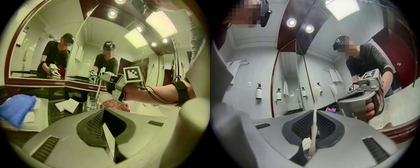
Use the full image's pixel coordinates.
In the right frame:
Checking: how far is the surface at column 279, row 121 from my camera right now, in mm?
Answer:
46 millimeters
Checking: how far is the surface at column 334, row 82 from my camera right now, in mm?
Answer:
1129 millimeters
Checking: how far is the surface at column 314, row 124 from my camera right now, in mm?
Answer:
91 millimeters
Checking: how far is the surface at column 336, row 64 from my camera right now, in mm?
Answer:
1573 millimeters
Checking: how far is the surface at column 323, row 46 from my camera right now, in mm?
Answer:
1047 millimeters
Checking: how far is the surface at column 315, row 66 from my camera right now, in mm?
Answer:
996 millimeters
